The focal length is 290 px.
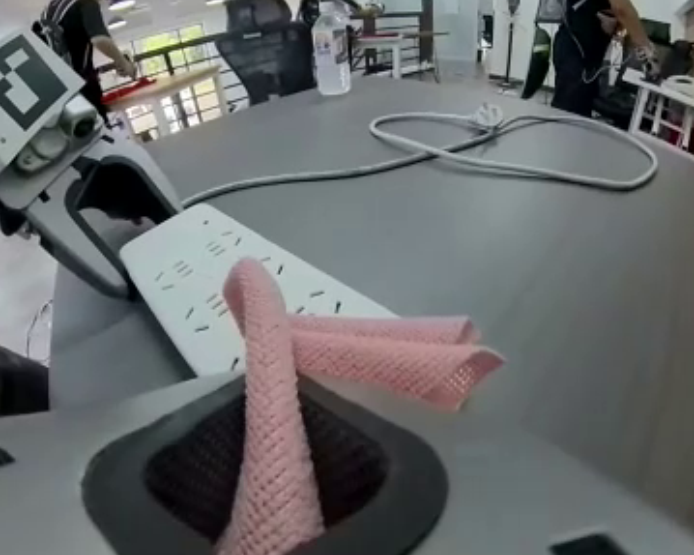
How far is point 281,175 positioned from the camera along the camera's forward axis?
0.303 m

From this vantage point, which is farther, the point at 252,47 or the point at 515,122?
the point at 252,47

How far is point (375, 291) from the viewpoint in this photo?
0.195 m

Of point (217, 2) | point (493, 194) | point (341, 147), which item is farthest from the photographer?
point (217, 2)

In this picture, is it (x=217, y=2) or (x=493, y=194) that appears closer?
(x=493, y=194)

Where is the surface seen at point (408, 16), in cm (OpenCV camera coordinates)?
(130.1, -423.7, 379.5)

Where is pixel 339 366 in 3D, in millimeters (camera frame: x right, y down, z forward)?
(-2, 37, 122)

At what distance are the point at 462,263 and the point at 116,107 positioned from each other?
1895 mm

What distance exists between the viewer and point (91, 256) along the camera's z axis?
148 millimetres

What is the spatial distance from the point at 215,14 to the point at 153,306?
18.496 feet

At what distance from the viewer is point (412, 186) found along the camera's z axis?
28.7cm

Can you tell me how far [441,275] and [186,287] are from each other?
0.166m

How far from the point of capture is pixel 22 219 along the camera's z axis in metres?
0.118

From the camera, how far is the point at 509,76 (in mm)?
3871

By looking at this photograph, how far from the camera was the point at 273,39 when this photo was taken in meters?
1.046

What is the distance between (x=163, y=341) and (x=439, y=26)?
6248 mm

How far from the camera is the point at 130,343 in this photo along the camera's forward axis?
0.517 feet

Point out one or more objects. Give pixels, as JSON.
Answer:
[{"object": "cloth", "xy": [267, 449]}]
